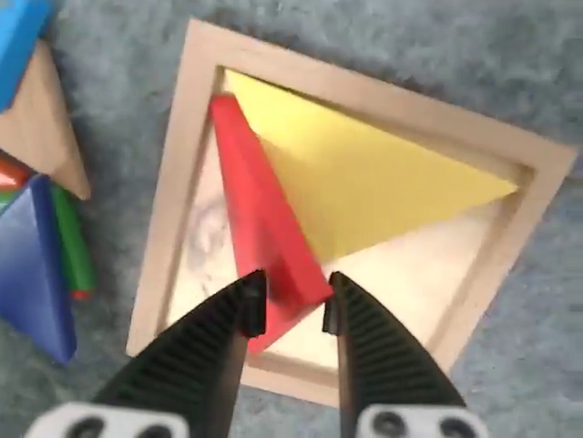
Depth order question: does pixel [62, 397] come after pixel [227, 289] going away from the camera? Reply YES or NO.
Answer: YES
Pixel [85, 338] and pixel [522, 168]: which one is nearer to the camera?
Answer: pixel [522, 168]
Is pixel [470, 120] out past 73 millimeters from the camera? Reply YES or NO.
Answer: YES
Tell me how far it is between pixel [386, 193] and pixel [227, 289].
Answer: 57 millimeters
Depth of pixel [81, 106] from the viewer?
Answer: 133 millimeters
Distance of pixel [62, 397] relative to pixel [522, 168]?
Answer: 204 millimeters
